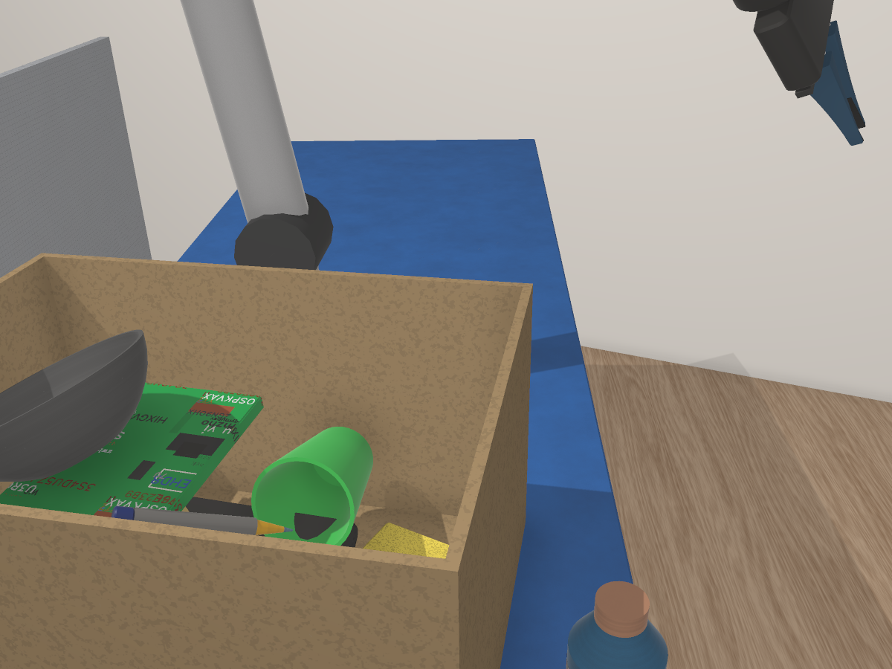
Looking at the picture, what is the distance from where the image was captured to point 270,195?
0.777 meters

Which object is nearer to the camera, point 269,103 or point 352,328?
point 352,328

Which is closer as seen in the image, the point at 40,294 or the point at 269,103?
the point at 40,294

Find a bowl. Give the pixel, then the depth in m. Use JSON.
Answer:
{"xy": [73, 410], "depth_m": 0.513}

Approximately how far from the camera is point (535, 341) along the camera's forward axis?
100.4 centimetres

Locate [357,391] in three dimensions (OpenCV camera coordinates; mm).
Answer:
(-71, 46, 680)

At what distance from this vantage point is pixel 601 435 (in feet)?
8.153

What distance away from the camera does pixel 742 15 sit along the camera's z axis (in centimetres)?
232.2

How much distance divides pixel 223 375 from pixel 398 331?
0.161m

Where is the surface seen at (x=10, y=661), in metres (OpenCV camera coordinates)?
(-0.229, 0.172, 0.444)

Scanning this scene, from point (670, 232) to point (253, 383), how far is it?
2186 mm

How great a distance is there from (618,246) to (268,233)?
2120 mm

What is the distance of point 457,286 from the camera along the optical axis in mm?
620

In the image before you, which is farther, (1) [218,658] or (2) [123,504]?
(2) [123,504]

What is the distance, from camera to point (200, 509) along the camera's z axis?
63.6 cm

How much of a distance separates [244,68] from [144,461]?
35.1cm

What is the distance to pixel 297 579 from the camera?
374mm

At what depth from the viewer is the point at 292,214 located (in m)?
0.792
